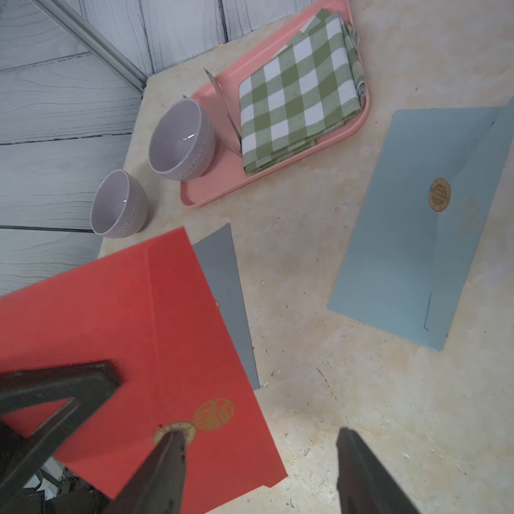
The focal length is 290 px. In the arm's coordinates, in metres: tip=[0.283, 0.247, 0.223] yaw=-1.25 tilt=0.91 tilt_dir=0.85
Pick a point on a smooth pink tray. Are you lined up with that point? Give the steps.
Smooth pink tray: at (226, 177)
Spot straight below the gripper: (388, 392)
Gap right in the picture ≈ -0.197 m
Gap up in the picture ≈ 0.273 m
Picture right, in the arm's axes = (cos(yaw), sin(yaw)) = (cos(-1.25), sin(-1.25)) = (0.315, -0.949)
Picture up, in the arm's axes = (-sin(yaw), cos(yaw)) = (0.949, 0.315)
Move = gap right × picture right + gap up × picture up = -0.197 × (0.315, -0.949) + 0.273 × (0.949, 0.315) = (0.197, 0.273) m
Goal = tip + move = (0.283, 0.247) + (0.197, 0.273) = (0.480, 0.520) m
Length of the move = √(0.197² + 0.273²) = 0.337 m
Lined up (within 0.02 m)? 0.337 ≥ 0.02, so no
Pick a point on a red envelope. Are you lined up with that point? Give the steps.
Red envelope: at (129, 309)
Spot straight below the gripper: (388, 392)
Gap right in the picture ≈ -0.049 m
Gap up in the picture ≈ 0.040 m
Picture right, in the arm's axes = (cos(yaw), sin(yaw)) = (cos(-1.25), sin(-1.25)) = (0.315, -0.949)
Picture up, in the arm's axes = (-sin(yaw), cos(yaw)) = (0.949, 0.315)
Move = gap right × picture right + gap up × picture up = -0.049 × (0.315, -0.949) + 0.040 × (0.949, 0.315) = (0.023, 0.059) m
Goal = tip + move = (0.283, 0.247) + (0.023, 0.059) = (0.306, 0.306) m
Length of the move = √(0.023² + 0.059²) = 0.063 m
Lined up (within 0.02 m)? 0.063 ≥ 0.02, so no
